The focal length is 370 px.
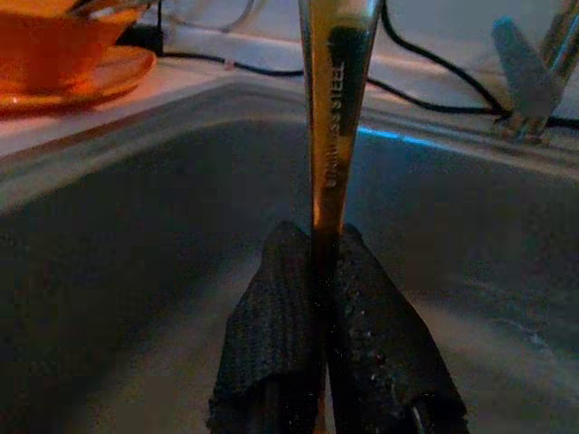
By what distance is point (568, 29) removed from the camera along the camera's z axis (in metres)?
0.259

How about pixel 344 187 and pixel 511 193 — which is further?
pixel 511 193

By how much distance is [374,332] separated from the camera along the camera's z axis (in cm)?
6.1

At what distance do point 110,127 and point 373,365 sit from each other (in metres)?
0.244

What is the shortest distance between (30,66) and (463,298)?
0.390m

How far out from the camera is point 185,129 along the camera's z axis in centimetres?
26.3

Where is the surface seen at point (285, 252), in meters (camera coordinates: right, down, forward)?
(-0.001, 0.009, 0.079)

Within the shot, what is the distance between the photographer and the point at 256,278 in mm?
75

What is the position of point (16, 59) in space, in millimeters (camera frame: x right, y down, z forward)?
(-183, -104, 244)

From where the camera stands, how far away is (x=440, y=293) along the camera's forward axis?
33.0 centimetres

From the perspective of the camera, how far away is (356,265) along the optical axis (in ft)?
0.243

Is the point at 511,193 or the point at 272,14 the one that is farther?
the point at 272,14

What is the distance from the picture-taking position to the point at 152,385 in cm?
25.8

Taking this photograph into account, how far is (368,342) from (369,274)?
0.015 m

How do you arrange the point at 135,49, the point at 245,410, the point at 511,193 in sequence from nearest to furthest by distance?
1. the point at 245,410
2. the point at 511,193
3. the point at 135,49

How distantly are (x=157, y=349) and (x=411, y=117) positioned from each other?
0.278 m

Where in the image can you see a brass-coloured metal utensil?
[332,109]

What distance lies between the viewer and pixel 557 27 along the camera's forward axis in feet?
0.882
